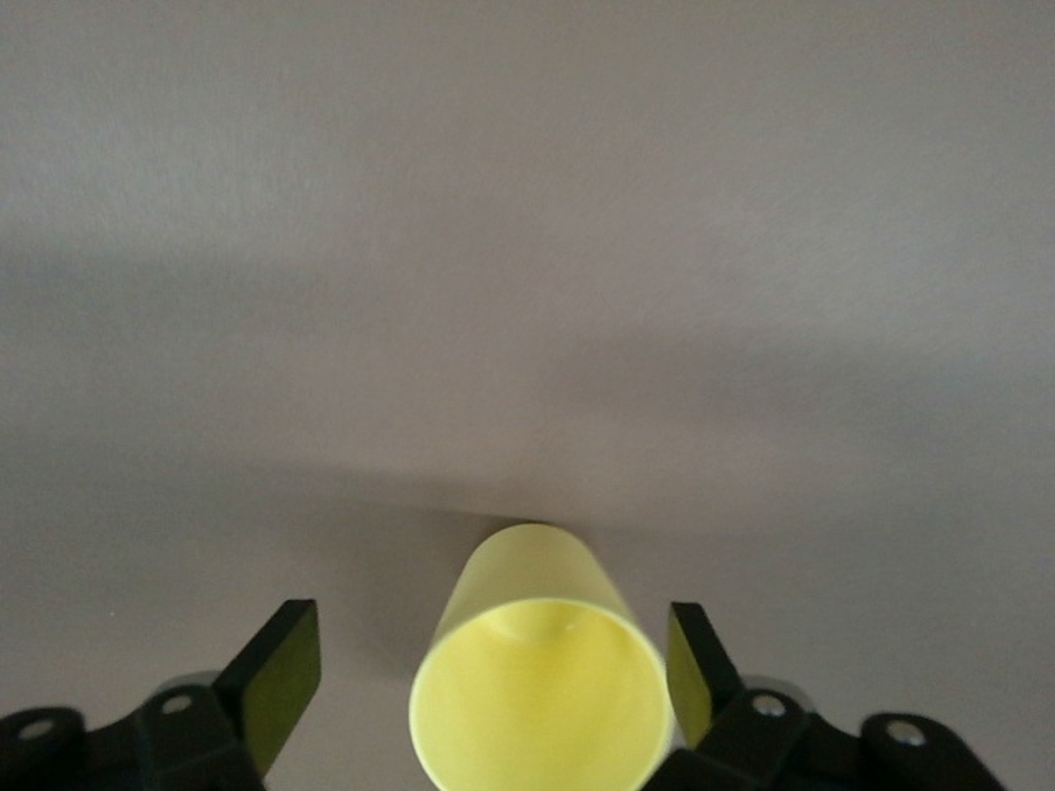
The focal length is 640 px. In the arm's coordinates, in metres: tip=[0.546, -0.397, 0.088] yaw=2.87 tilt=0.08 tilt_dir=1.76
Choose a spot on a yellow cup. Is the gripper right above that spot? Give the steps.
Yellow cup: pixel (546, 692)
Where the gripper would land: (495, 595)
Error right in the image ≈ 0.016 m
Error up in the image ≈ -0.056 m
Image right, in the arm's axes = (cos(yaw), sin(yaw)) = (cos(2.87), sin(2.87)) = (-0.963, 0.268)
Image up, in the arm's axes = (-sin(yaw), cos(yaw)) = (-0.268, -0.963)
Move = error right * image right + error up * image up = 0.016 * (-0.963, 0.268) + (-0.056) * (-0.268, -0.963) = (0.000, 0.058) m
New position = tip + move = (0.546, -0.397) + (0.000, 0.058) = (0.546, -0.339) m
Distance to move = sqrt(0.000^2 + 0.058^2) = 0.058 m
Lined up (within 0.02 m)? 0.058 >= 0.02, so no
